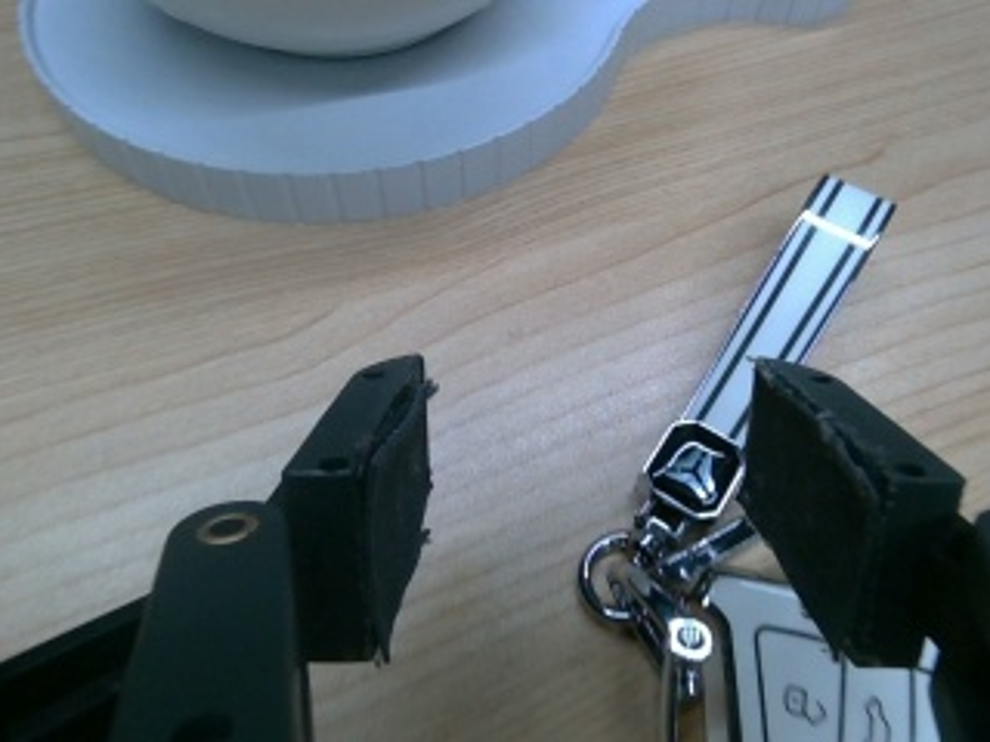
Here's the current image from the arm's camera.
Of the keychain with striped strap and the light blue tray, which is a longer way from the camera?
the light blue tray

